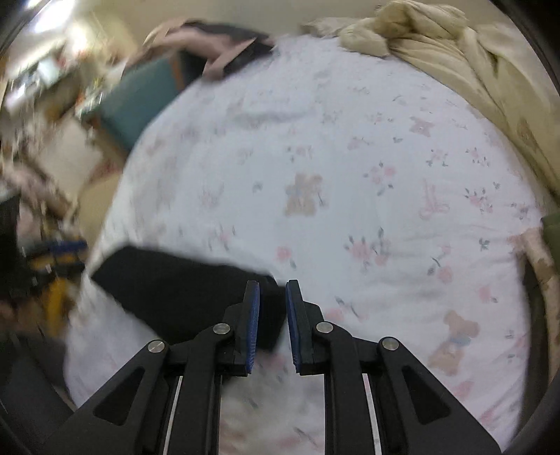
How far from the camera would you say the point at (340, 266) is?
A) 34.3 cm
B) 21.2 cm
B) 21.2 cm

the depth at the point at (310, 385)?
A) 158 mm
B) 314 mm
A) 158 mm

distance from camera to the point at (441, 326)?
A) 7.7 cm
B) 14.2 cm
B) 14.2 cm

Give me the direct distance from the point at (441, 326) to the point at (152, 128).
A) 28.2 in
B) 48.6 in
A) 28.2 in

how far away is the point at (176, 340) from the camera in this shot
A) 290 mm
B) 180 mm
B) 180 mm

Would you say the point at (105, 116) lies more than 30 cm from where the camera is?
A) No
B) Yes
B) Yes

